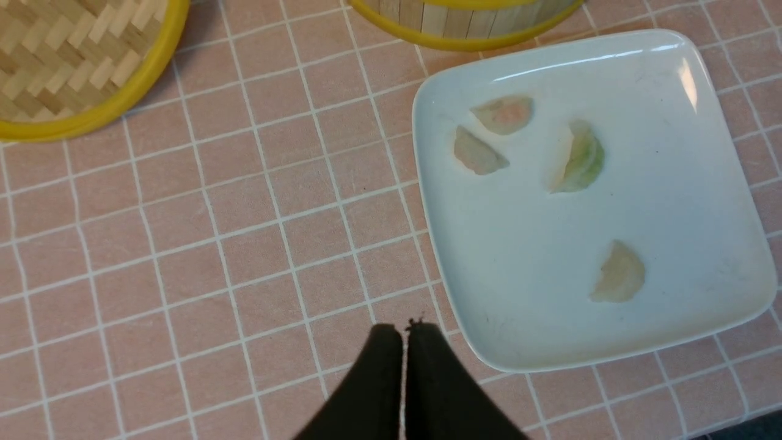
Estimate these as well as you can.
Question: What are the coordinates, in cm, of the small whitish dumpling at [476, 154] in a camera-centered frame with axes x right, y down, z forward?
Answer: (6.4, -5.5, 42.2)

